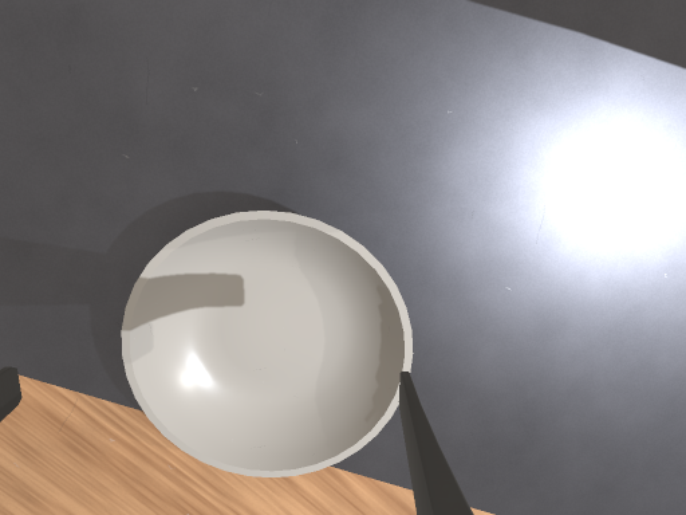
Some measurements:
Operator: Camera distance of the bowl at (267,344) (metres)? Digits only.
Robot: 0.214
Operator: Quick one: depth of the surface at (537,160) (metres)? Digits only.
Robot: 0.201
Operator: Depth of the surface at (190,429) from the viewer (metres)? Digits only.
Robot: 0.206
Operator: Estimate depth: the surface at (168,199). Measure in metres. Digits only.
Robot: 0.202
